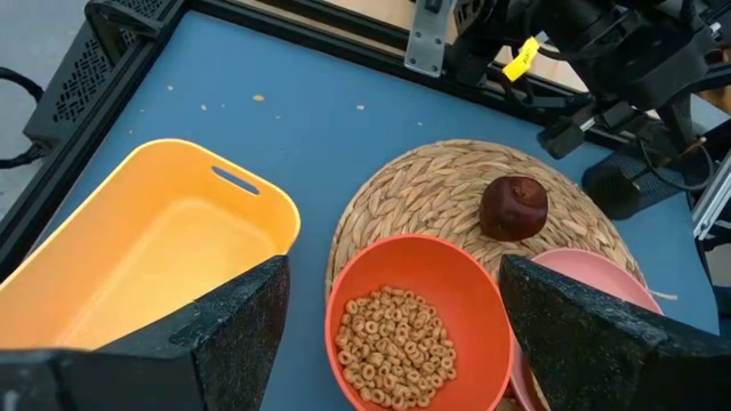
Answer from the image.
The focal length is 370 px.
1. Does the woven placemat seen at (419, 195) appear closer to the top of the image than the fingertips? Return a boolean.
True
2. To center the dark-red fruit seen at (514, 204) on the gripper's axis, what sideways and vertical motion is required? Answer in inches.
Right by 4.9 in, then down by 2.3 in
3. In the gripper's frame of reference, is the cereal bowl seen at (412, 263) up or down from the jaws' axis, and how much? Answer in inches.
Down by 4.0 in
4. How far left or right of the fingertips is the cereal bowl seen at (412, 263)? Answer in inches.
Right by 1.1 in
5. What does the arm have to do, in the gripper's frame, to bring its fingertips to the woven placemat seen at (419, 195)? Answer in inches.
Right by 1.8 in, then down by 2.8 in, then forward by 11.7 in
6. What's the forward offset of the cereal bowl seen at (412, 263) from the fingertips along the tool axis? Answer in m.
0.197 m
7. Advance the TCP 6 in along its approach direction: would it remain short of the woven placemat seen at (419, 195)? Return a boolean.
True
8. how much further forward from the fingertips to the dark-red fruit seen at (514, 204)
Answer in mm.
230 mm
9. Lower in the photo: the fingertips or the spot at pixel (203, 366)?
The spot at pixel (203, 366)
